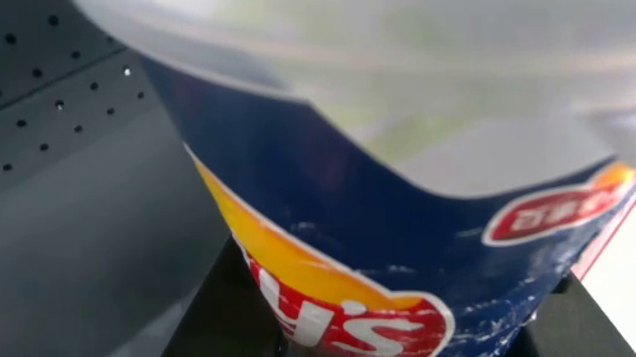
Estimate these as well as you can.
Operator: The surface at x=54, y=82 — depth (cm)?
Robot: 28.0 centimetres.
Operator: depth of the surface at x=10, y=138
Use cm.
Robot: 27.9 centimetres.
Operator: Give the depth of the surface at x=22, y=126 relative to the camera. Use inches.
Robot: 11.1 inches.
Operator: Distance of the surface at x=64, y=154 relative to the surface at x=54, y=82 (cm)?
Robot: 5.5 centimetres.
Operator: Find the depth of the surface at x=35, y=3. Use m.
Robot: 0.249 metres.
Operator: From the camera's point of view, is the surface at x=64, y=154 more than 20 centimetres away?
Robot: Yes.
